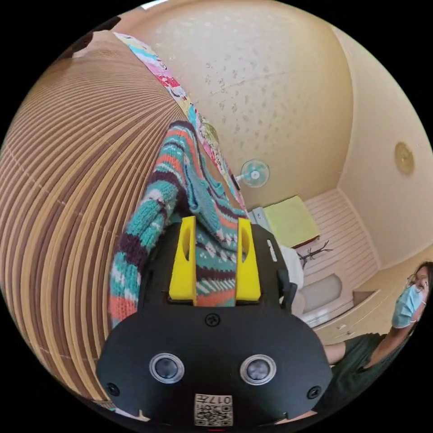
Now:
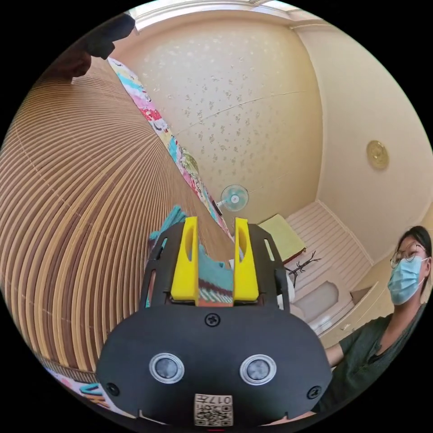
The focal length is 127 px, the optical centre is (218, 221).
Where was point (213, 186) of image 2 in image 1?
[232, 158]
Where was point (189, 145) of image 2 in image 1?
[209, 114]
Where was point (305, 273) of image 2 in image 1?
[314, 261]
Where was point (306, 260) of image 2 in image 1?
[318, 249]
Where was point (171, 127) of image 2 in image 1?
[189, 95]
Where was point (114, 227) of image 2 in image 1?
[117, 204]
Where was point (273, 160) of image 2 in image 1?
[299, 138]
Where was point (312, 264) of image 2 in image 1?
[323, 253]
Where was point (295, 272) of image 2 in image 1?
[305, 258]
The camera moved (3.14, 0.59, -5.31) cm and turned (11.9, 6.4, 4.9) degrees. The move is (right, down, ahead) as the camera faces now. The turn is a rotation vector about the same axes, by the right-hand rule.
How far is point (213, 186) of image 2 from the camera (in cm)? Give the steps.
Match in image 1: (232, 158)
Lens distortion: small
Corrected for the turn = (232, 158) rotated by (-11.9, -6.4, -4.9) degrees = (213, 188)
Parallax in y = 188 − 186 = 2 px, too small to triangulate
Depth by eye ≈ 212.0 cm
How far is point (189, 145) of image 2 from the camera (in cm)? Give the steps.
Match in image 1: (209, 114)
Lens distortion: too large to triangulate
Depth by eye ≈ 156.2 cm
